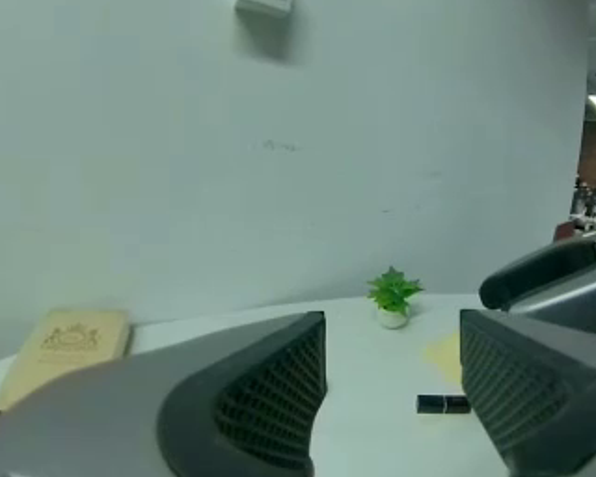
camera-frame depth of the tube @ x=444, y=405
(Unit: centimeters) I'd estimate 32.8 centimeters.
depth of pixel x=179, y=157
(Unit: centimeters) I'd estimate 45.9 centimeters.
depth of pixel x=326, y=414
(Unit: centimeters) I'd estimate 36.2 centimeters.
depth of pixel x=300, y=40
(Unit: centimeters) I'd estimate 44.4 centimeters.
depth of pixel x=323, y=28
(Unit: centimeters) I'd estimate 44.5 centimeters.
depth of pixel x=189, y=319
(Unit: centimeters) I'd estimate 55.6 centimeters.
